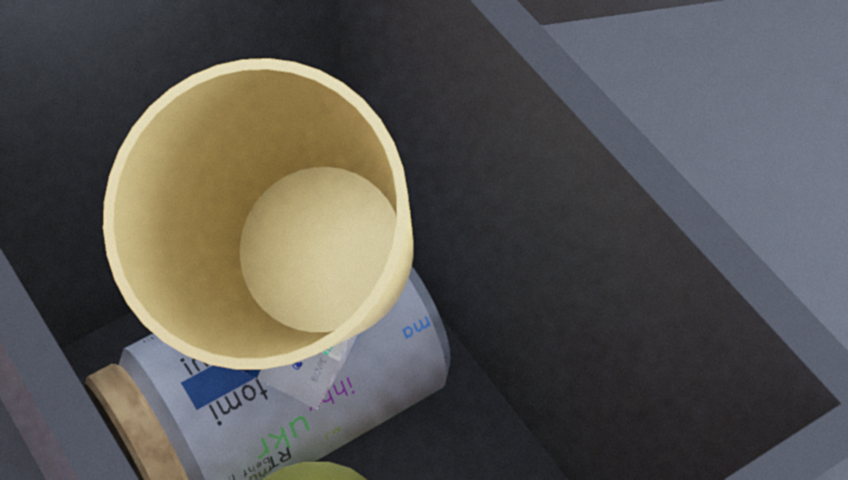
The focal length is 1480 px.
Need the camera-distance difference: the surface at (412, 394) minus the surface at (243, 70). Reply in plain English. 17.4 centimetres, approximately.
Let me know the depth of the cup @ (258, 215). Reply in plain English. It's roughly 51.5 centimetres from the lens.
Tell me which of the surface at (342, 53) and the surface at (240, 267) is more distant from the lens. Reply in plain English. The surface at (342, 53), it's more distant.
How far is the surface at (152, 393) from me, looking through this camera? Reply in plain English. Roughly 56.7 centimetres.
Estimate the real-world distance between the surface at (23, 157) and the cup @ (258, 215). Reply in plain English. Approximately 11.0 centimetres.
